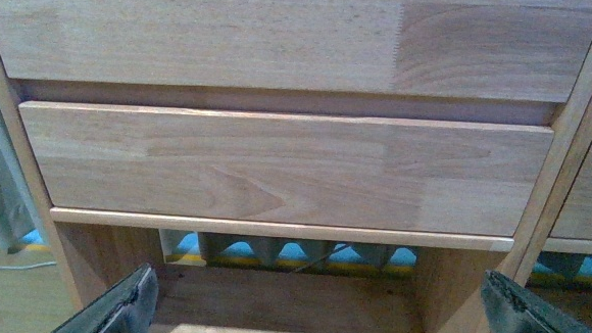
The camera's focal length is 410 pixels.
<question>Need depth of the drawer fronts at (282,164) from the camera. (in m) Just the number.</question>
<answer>0.430</answer>
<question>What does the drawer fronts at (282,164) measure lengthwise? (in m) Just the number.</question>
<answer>0.538</answer>
